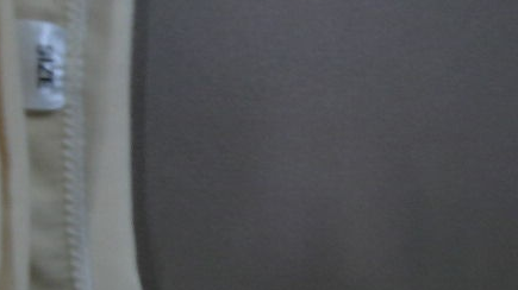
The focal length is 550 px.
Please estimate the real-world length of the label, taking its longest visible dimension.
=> 0.8 inches
